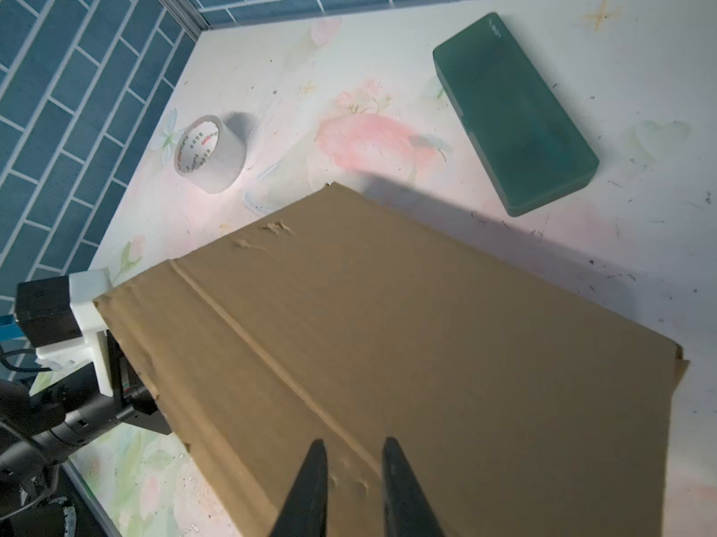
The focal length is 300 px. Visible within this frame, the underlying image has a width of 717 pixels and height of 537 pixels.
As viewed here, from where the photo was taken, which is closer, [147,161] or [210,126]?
[210,126]

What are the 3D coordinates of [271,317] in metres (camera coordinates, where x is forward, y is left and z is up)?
(0.181, 0.053, -0.029)

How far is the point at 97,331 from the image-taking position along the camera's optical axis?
19.4 centimetres

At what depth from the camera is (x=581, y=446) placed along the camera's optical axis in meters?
0.14

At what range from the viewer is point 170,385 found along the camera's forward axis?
148 mm

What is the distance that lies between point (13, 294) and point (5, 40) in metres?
0.37

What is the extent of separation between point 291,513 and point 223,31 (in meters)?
0.73

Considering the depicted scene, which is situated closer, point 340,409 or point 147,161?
point 340,409

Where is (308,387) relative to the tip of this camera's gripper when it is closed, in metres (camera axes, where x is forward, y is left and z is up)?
(0.059, 0.022, -0.003)

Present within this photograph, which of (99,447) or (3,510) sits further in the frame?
(99,447)

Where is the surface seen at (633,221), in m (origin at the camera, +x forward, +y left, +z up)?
(0.248, -0.217, 0.034)

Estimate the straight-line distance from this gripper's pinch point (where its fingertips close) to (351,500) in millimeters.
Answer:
41

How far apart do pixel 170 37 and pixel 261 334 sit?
2.387ft

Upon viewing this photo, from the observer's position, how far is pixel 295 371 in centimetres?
15.7

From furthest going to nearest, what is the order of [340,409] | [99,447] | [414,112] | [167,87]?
1. [167,87]
2. [99,447]
3. [414,112]
4. [340,409]

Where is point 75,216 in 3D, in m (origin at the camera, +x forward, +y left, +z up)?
(0.550, 0.526, 0.089)

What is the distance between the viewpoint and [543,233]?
269 millimetres

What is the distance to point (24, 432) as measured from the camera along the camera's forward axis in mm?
211

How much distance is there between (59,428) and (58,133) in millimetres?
517

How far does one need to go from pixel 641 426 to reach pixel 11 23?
2.684 ft

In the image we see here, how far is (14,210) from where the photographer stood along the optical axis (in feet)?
1.58

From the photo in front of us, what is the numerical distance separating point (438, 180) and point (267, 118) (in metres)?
0.28

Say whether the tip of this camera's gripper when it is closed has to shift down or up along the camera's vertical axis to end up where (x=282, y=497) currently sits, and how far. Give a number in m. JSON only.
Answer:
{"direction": "down", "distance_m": 0.030}

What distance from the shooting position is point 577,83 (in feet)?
0.97

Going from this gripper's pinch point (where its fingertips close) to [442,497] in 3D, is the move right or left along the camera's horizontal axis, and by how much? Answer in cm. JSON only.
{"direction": "right", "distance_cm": 3.8}

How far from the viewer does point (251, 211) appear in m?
0.41

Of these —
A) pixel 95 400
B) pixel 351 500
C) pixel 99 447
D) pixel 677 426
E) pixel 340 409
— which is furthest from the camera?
pixel 99 447
